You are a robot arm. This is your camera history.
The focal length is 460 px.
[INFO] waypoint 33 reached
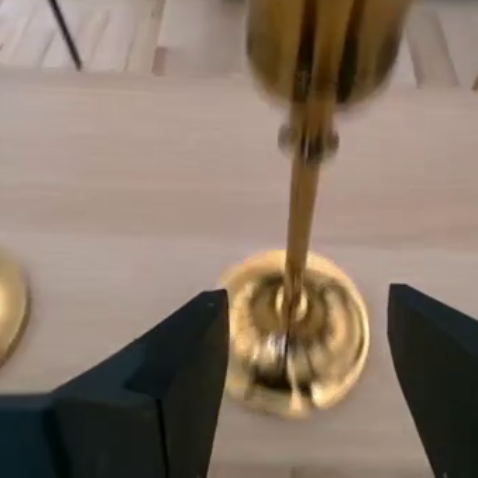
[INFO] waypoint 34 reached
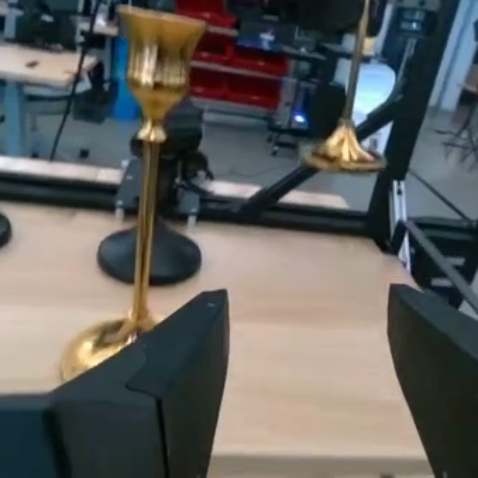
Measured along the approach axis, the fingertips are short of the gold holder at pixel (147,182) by 0.09 m.
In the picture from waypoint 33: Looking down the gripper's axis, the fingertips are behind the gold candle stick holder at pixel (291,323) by 0.05 m.
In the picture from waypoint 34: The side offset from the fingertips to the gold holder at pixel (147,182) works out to 0.06 m to the left.
